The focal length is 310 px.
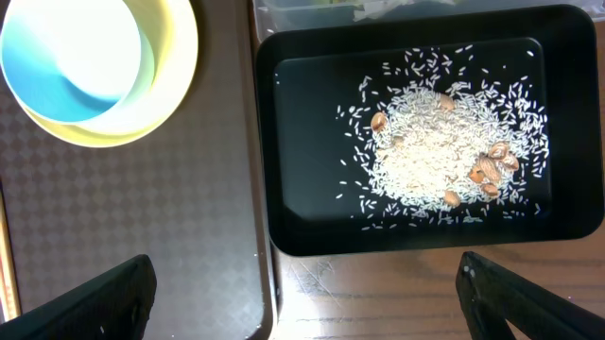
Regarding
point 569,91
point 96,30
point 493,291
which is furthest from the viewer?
point 96,30

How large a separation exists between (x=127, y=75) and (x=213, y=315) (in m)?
0.251

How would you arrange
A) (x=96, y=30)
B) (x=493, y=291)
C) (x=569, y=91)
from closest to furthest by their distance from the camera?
(x=493, y=291), (x=569, y=91), (x=96, y=30)

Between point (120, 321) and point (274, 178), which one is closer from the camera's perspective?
point (120, 321)

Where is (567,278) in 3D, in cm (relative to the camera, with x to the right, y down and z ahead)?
(25.2, 10.3, 28.6)

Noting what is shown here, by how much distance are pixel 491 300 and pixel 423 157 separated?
22.4cm

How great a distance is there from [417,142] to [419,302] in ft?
0.505

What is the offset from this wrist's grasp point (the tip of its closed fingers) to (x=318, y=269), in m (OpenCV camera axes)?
(0.018, 0.063, 0.202)

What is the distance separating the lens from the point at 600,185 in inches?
9.71

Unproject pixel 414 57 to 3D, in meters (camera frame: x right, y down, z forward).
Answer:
(0.106, -0.103, 0.283)

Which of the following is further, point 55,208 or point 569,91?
point 55,208

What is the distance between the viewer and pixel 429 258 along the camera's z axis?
0.955 feet

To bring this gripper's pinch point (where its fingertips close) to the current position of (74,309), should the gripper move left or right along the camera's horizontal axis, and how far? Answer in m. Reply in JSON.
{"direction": "left", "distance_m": 0.048}

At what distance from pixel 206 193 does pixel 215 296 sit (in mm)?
102

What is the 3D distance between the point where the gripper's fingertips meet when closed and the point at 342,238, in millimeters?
198

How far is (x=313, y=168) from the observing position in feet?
0.955

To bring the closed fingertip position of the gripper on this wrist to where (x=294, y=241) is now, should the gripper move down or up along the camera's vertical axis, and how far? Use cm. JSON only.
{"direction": "down", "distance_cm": 3.3}

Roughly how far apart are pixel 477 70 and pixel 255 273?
0.283 meters

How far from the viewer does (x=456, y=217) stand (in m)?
0.285

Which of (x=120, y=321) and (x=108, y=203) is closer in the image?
(x=120, y=321)

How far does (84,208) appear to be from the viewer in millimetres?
304

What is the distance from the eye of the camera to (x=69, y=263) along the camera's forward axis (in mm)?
306

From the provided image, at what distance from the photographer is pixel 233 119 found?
29.4 cm

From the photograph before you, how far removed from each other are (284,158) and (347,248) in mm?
101

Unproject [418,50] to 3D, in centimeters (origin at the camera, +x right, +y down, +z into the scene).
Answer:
(11.0, -10.9, 28.2)

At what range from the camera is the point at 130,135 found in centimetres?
29.6

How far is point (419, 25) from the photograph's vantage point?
25.3cm
